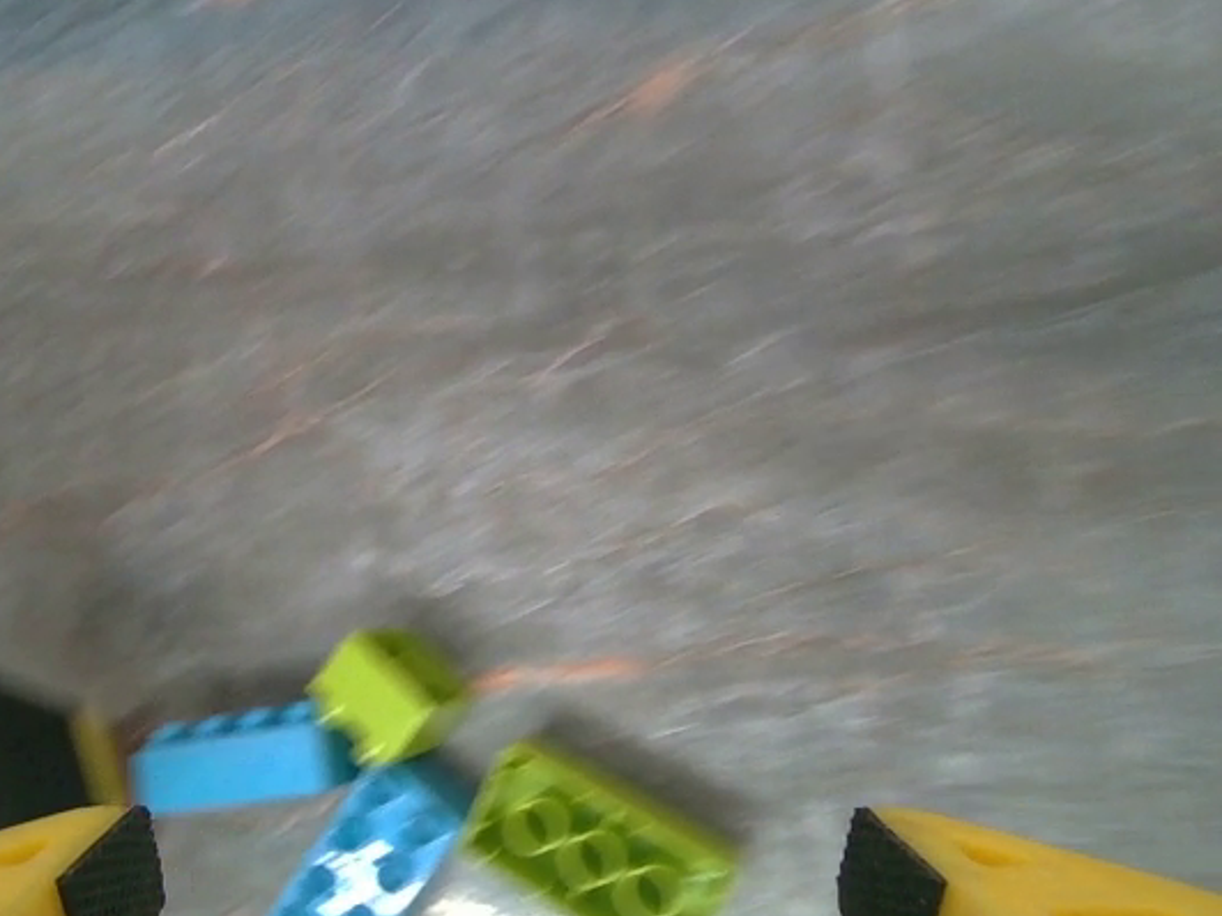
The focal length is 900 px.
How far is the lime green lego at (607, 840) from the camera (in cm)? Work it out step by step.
True size ≈ 3.4 cm
Opposite edges: (566, 911), (636, 792)
Apparent size = sqrt((636 - 566)^2 + (911 - 792)^2) = 138 px
Depth = focal length * true size / apparent size = 900 * 3.4 / 138 = 22.2 cm
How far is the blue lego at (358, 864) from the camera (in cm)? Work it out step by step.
True size ≈ 3.1 cm
Opposite edges: (321, 839), (412, 900)
Apparent size = sqrt((412 - 321)^2 + (900 - 839)^2) = 110 px
Depth = focal length * true size / apparent size = 900 * 3.1 / 110 = 25.4 cm
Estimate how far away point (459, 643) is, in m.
0.266
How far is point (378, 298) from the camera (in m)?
0.287
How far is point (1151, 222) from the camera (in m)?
0.213
